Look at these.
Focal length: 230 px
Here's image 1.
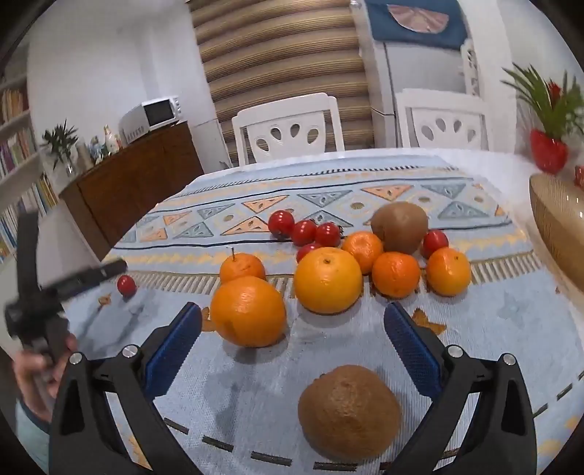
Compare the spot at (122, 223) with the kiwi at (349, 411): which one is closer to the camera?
The kiwi at (349, 411).
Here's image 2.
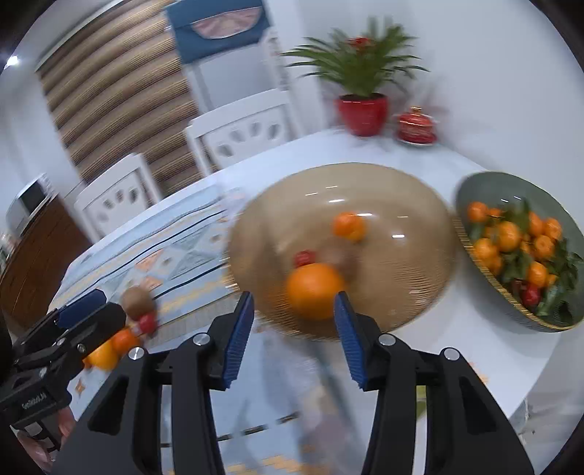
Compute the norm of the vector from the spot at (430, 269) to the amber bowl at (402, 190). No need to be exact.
Roughly 12 centimeters.
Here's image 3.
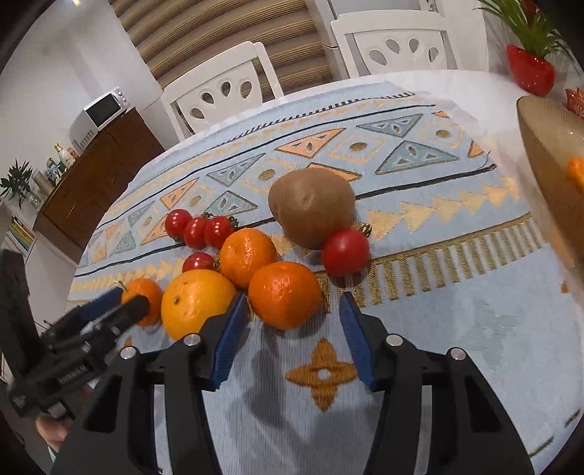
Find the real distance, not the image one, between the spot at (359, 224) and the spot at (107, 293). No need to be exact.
Roughly 25 centimeters.
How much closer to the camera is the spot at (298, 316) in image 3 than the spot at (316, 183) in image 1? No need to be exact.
26 centimeters.
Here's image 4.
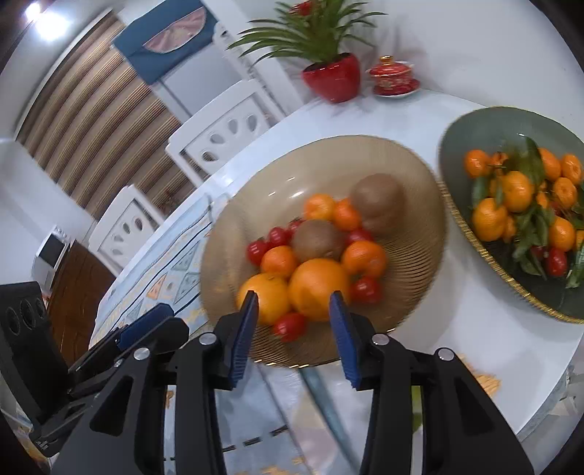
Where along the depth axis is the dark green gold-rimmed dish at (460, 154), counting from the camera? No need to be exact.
Roughly 18 centimeters.
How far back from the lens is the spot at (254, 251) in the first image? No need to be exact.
Roughly 27 centimeters.
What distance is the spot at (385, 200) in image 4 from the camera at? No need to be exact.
Roughly 19 centimeters.
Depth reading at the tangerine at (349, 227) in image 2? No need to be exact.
Roughly 29 centimeters.
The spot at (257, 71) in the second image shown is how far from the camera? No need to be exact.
Roughly 89 centimeters.
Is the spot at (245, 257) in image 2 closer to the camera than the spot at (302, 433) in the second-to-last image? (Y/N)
N.
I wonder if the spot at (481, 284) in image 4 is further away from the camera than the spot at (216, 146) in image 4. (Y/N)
N.
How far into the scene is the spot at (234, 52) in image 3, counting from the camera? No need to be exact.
Roughly 45 centimeters.
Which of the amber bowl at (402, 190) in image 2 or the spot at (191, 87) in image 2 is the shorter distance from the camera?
The amber bowl at (402, 190) in image 2.
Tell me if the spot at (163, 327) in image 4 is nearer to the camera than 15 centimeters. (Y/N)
Y.
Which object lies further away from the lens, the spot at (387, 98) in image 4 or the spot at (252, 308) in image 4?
The spot at (387, 98) in image 4.
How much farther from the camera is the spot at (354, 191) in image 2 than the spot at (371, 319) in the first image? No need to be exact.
16 centimeters.
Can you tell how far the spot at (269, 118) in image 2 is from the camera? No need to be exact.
Roughly 67 centimeters.
